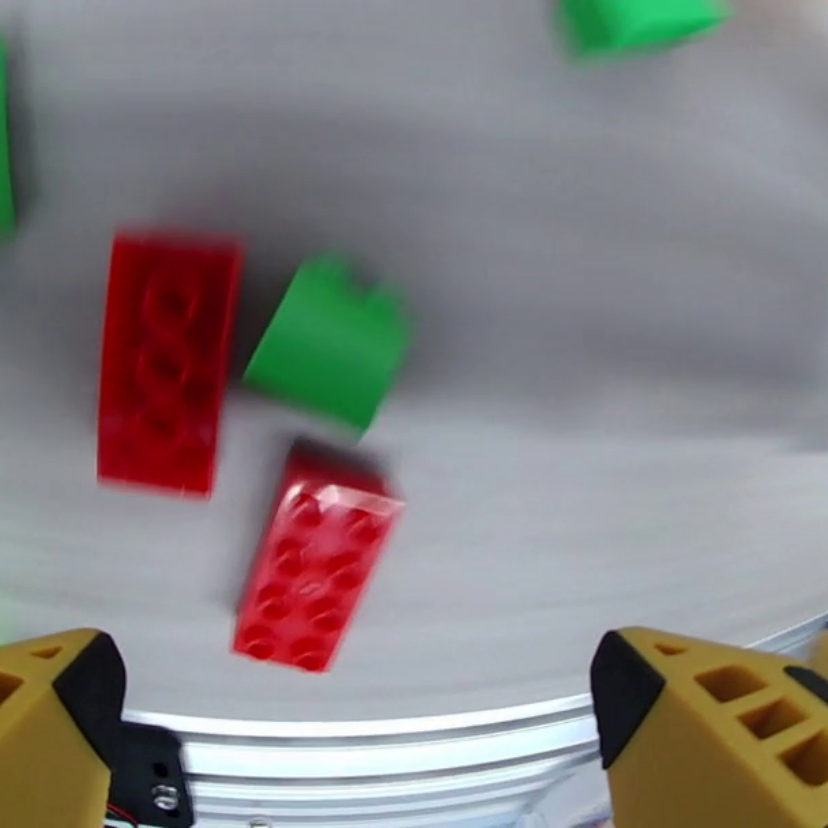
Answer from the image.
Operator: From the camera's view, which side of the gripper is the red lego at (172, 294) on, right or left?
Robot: Left.
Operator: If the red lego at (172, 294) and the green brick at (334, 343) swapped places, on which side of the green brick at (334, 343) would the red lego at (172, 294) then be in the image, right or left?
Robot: Right.
